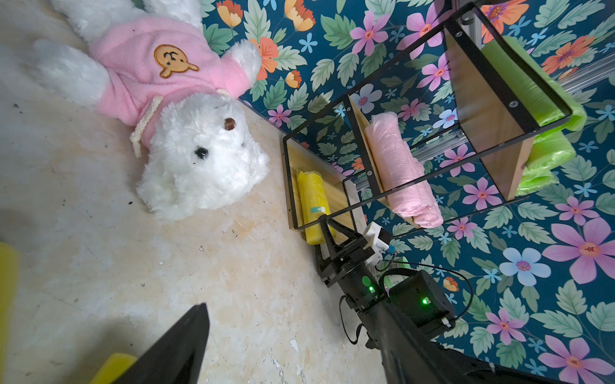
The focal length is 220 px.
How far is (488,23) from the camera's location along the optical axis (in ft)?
0.93

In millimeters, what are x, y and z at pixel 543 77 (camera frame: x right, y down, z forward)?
(273, -120, 238)

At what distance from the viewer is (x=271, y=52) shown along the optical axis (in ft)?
1.34

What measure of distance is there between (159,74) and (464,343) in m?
0.88

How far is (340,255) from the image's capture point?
328 mm

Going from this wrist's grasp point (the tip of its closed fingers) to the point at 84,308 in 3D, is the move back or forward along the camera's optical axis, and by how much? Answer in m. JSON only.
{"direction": "forward", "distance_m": 0.073}

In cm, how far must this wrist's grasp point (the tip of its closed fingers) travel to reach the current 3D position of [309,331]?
30.2

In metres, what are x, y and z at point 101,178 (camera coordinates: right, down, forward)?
(-0.189, -0.014, 0.208)

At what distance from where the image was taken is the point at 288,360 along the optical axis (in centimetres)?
29.9

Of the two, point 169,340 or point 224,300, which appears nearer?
point 169,340

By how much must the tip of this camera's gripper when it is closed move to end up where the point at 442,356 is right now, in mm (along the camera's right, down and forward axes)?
(45, -3, -29)

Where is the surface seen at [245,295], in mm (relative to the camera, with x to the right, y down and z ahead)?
(-68, 126, 283)

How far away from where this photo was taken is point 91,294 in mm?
174

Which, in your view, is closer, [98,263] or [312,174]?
[98,263]

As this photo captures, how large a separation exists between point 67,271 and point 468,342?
0.85 meters

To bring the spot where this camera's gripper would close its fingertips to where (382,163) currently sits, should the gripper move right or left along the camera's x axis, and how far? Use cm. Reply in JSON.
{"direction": "right", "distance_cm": 13.6}

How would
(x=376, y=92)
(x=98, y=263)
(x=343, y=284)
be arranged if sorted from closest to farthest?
(x=98, y=263) → (x=343, y=284) → (x=376, y=92)

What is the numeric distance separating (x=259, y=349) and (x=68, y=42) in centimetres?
39.2

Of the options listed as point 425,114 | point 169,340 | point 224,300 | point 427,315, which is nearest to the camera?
point 169,340

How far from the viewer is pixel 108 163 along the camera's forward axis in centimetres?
21.7

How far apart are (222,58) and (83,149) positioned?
17.9cm

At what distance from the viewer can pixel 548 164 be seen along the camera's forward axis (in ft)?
0.96

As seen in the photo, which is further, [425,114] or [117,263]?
[425,114]

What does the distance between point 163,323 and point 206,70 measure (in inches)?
9.83

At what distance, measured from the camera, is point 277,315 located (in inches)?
12.29

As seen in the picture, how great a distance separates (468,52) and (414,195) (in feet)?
0.63

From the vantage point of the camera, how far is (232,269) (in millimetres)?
283
